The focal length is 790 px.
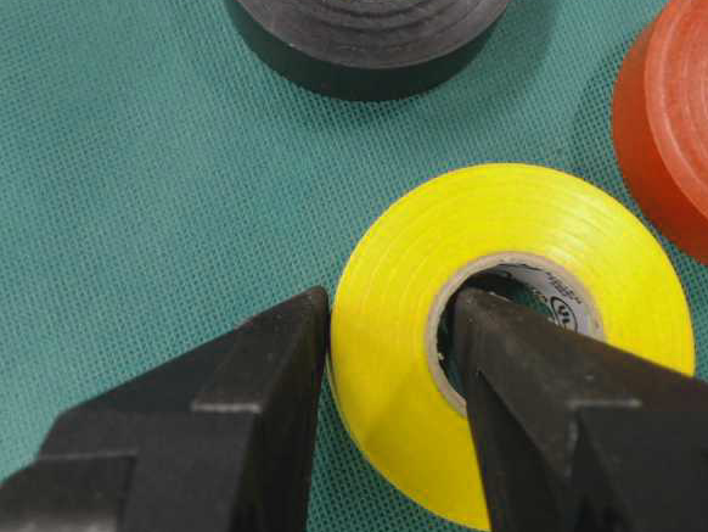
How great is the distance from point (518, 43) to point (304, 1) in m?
0.055

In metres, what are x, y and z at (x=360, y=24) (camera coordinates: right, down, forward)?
(0.001, -0.051, 0.168)

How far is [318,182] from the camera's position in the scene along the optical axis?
0.180 meters

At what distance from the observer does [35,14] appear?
7.14 inches

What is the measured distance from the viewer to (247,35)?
0.587 ft

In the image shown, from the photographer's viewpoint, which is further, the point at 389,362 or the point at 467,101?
the point at 467,101

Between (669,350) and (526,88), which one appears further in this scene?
(526,88)

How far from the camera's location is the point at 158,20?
0.184 metres

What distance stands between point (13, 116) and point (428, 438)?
0.116m

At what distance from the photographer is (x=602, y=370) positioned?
96mm

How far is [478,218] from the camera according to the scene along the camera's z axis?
168 millimetres

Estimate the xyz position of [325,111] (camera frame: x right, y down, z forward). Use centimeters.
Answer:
(-0.7, -3.6, 18.4)

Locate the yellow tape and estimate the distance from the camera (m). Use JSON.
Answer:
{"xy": [510, 214], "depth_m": 0.169}

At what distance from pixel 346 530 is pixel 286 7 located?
0.366ft

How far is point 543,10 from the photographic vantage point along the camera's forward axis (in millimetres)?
193

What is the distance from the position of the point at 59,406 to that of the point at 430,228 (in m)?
0.087

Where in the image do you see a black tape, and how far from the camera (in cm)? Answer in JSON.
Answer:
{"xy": [363, 32], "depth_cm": 16.8}

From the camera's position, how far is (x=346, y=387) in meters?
0.164
